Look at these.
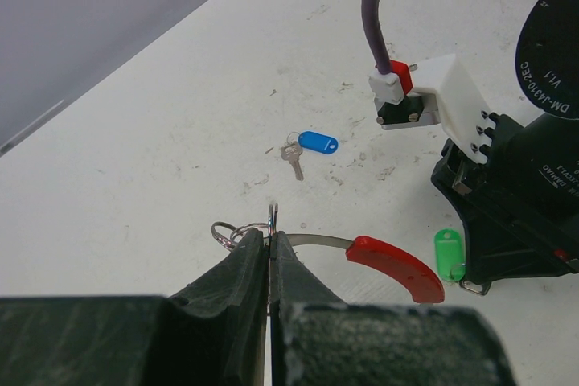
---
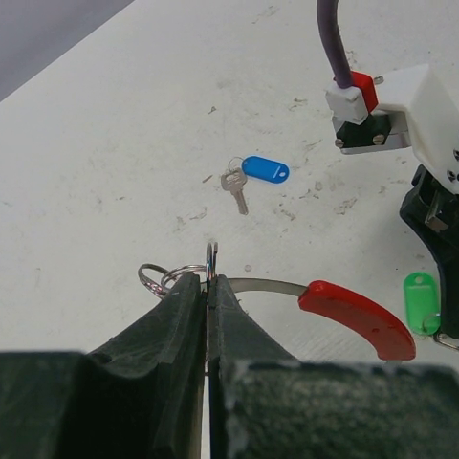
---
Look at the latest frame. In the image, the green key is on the right.
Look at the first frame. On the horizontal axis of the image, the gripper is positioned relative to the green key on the left.
